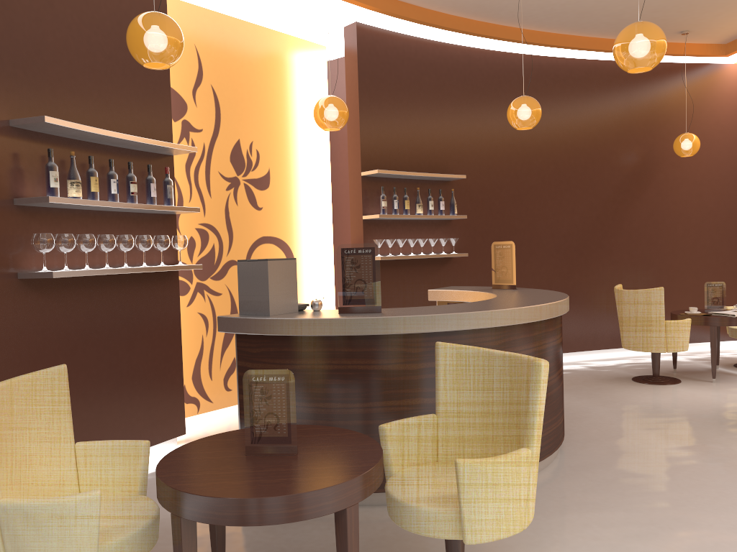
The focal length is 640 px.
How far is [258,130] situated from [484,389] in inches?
172

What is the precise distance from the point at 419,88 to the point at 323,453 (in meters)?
5.34

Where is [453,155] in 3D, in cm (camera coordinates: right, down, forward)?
(98, -138, 730)

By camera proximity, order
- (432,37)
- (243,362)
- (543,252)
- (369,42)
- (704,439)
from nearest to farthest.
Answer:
(243,362) < (704,439) < (369,42) < (432,37) < (543,252)

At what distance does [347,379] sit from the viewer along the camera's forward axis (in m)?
3.62

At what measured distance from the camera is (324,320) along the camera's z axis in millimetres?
3573

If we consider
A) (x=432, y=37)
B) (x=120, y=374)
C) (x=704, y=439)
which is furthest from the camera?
(x=432, y=37)

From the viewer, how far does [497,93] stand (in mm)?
7592

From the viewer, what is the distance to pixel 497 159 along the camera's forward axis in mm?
7612

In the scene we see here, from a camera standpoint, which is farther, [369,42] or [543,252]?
[543,252]

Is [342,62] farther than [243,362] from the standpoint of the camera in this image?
Yes

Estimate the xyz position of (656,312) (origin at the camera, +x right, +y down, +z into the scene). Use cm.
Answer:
(287, 36, 638)

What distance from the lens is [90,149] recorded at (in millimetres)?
4178

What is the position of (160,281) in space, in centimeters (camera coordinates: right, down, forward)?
(-154, 4, 473)

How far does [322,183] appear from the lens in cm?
717

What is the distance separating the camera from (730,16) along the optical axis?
7239mm

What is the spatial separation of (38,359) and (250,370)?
1.95 metres

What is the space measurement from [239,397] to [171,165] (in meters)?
1.96

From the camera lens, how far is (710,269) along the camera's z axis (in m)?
8.51

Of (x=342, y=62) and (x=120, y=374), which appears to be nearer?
(x=120, y=374)

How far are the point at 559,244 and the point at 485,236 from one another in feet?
3.61

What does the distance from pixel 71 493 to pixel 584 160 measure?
23.3 ft

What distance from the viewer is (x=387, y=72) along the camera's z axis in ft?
22.1
